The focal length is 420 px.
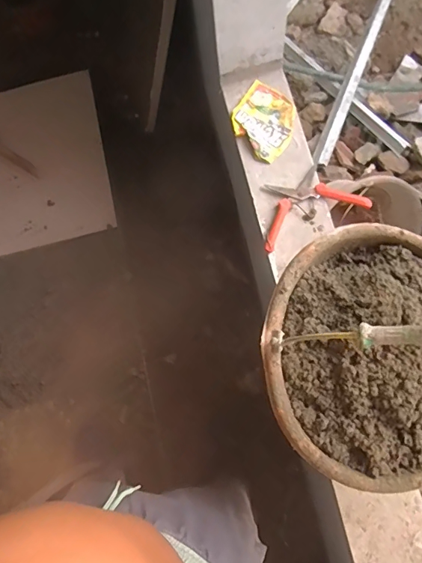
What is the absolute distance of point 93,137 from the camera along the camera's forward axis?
134.8 centimetres

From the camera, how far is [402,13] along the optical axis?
1464 mm

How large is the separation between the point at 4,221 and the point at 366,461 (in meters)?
1.235

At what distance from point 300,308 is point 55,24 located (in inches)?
61.91

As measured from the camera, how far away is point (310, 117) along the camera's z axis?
55.02 inches

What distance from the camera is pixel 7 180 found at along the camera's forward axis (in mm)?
1343

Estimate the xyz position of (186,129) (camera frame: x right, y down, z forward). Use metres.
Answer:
(-0.079, -0.497, 1.383)

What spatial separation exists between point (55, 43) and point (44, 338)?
1086mm

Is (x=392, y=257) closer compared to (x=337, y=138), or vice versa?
(x=392, y=257)

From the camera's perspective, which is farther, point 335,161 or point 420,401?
point 335,161

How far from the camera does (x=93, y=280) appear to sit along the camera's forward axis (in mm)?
1274

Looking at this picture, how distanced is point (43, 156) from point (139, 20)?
23.12 inches

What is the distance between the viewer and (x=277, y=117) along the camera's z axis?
76.3 centimetres

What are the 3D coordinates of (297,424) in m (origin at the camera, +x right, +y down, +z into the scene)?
(0.093, 0.155, 0.458)

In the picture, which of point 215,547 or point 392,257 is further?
point 392,257

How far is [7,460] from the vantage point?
116.6 cm

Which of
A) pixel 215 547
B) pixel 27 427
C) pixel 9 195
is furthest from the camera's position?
pixel 9 195

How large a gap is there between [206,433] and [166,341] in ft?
0.945

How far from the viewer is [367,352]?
46.3cm

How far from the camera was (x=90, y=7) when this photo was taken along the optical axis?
153.3 centimetres

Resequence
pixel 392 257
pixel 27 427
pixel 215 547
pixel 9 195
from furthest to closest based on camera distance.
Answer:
pixel 9 195 > pixel 27 427 > pixel 392 257 > pixel 215 547

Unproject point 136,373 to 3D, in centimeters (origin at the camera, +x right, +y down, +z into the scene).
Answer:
(-21.8, 27.1, 124.0)

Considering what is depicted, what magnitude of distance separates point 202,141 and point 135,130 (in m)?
0.243
